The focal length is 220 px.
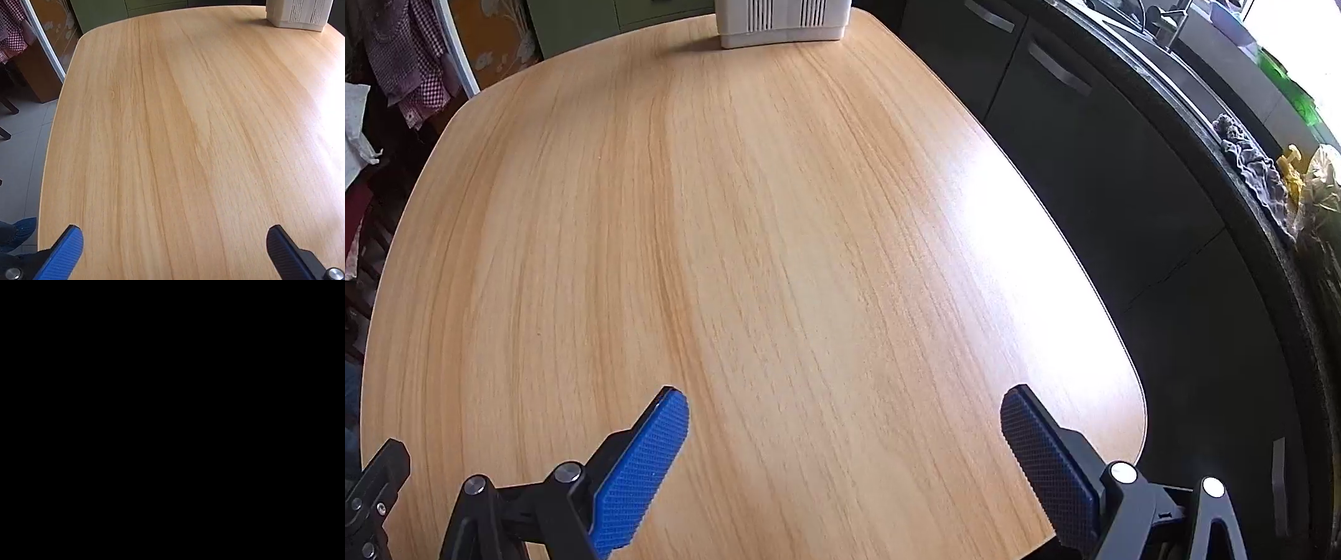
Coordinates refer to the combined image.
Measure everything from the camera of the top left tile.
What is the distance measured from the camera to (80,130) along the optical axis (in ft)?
0.829

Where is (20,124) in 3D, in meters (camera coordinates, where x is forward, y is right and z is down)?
(1.406, -1.156, -0.158)

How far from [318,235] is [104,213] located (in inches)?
7.77

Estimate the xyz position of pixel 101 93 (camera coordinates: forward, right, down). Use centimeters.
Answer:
(28.8, -9.7, -6.5)

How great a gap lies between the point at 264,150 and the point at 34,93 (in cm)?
193.2

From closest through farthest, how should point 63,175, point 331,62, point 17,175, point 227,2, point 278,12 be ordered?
1. point 63,175
2. point 331,62
3. point 278,12
4. point 17,175
5. point 227,2

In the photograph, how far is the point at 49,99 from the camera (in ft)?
4.829

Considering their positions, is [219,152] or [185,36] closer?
[219,152]

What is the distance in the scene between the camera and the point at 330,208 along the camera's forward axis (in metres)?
0.164

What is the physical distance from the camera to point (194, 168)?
20.6cm

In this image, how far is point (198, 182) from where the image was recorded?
19.7 cm

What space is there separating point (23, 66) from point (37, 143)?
546mm

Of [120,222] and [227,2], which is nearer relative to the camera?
[120,222]

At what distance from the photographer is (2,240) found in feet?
2.554

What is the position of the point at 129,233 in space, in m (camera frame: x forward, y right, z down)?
(0.175, -0.037, 0.079)

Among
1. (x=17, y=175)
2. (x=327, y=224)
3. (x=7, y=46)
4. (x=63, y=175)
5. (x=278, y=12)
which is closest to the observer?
(x=327, y=224)

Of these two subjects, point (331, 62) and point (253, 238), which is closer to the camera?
point (253, 238)

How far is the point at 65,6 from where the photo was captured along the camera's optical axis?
4.314 feet

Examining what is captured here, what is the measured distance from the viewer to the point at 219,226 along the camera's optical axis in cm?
17.1

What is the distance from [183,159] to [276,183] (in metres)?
0.092

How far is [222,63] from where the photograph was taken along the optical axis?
0.300 m

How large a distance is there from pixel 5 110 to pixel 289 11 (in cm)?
212.4

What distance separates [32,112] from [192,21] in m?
1.537
